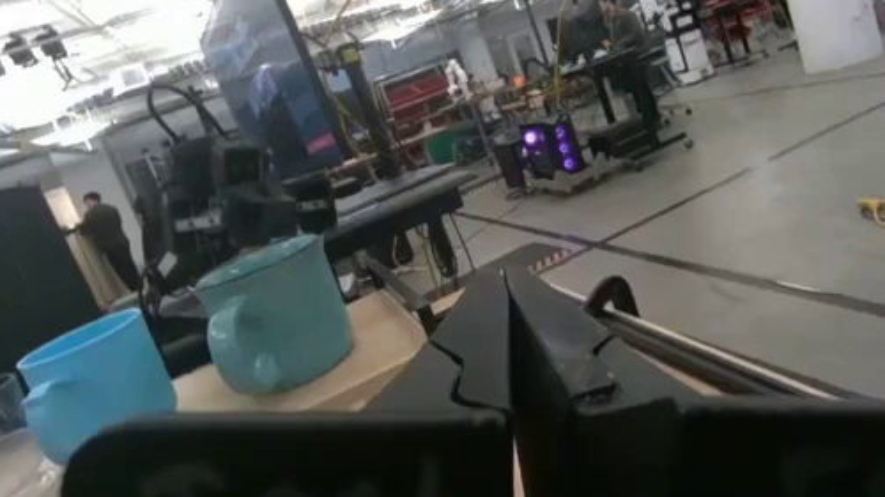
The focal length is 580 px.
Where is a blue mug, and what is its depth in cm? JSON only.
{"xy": [96, 375], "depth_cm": 40.0}
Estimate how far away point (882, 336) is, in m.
1.766
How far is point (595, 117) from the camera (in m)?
5.119
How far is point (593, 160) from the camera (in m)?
4.771
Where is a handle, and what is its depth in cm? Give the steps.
Pixel: (234, 326)
Opposite edges: (224, 306), (255, 391)
Apparent size = √((255 − 224)² + (391 − 306)²) = 90 px
True size ≈ 6.6 cm
Depth = focal length × true size ÷ apparent size = 580 × 6.6 ÷ 90 = 42.5 cm
